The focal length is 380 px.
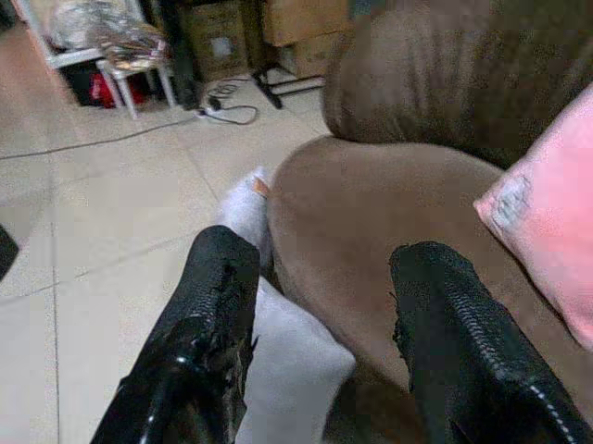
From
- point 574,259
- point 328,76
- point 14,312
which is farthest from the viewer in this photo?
point 14,312

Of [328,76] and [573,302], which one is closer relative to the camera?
[573,302]

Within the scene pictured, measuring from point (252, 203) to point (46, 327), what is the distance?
72.2 cm

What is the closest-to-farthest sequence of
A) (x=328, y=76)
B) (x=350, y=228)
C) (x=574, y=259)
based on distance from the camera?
1. (x=574, y=259)
2. (x=350, y=228)
3. (x=328, y=76)

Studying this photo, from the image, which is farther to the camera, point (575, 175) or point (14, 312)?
point (14, 312)

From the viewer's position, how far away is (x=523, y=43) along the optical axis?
71.0cm

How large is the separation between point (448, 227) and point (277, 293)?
30.3cm

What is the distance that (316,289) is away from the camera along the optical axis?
0.587 m

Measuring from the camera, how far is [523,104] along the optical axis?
722 millimetres

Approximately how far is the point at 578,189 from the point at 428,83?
17.44 inches

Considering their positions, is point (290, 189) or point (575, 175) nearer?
point (575, 175)

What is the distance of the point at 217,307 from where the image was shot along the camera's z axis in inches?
2.93

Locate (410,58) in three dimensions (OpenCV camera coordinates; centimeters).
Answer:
(23.9, -34.6, 80.7)

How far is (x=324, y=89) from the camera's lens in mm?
880

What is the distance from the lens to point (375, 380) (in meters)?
0.512

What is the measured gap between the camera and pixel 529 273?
54.5 centimetres

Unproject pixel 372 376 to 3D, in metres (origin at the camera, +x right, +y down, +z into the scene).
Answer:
(0.099, 0.211, 0.509)

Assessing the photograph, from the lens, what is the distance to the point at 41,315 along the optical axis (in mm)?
1066

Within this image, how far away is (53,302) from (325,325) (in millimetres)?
934

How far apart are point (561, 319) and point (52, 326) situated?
45.87 inches

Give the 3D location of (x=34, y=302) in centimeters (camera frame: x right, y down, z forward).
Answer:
(-77.3, 23.9, 110.4)

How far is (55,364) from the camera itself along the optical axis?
0.953 metres

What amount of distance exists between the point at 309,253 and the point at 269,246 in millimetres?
181
